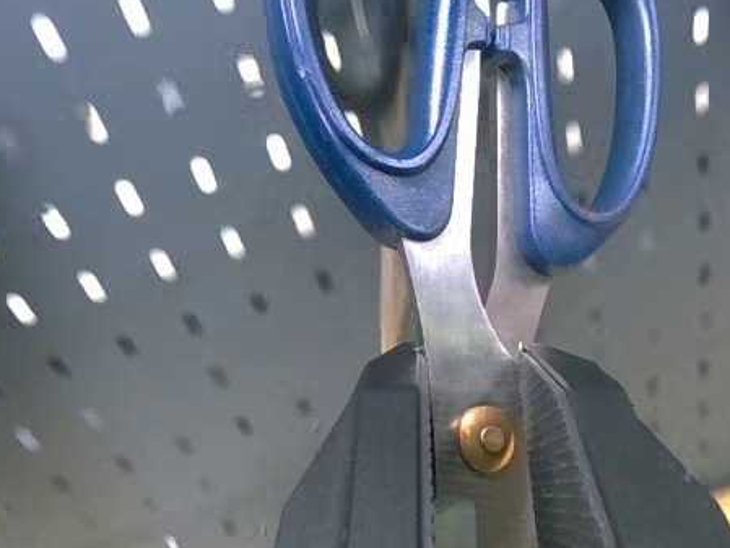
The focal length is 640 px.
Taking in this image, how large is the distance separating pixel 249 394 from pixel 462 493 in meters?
0.15

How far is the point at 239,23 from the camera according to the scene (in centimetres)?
18.1

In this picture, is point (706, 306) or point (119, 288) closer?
point (119, 288)

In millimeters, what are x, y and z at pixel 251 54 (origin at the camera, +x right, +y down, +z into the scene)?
(-31, -61, 184)

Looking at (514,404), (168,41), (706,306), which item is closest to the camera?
(514,404)

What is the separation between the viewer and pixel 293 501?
6.9 cm

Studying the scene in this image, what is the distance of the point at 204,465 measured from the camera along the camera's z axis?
0.835 ft

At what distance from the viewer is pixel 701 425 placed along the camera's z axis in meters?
0.28

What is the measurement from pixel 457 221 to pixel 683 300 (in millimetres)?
182

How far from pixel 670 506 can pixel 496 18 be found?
0.09m

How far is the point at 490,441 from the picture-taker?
0.317ft

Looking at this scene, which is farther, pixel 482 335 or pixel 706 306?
pixel 706 306

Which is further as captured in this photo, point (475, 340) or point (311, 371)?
point (311, 371)

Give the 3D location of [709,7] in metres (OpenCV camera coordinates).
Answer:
(0.106, -0.083, 0.191)

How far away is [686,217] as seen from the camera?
0.23 meters

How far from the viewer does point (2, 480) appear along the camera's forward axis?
0.817 feet

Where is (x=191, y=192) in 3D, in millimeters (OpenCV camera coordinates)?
(-52, -25, 202)

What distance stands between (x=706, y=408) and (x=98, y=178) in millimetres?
259

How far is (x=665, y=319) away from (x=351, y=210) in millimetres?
192

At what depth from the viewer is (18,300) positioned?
21.3cm

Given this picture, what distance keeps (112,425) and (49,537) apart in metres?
0.07

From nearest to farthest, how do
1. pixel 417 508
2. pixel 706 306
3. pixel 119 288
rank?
pixel 417 508
pixel 119 288
pixel 706 306

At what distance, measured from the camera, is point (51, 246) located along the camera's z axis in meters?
0.21
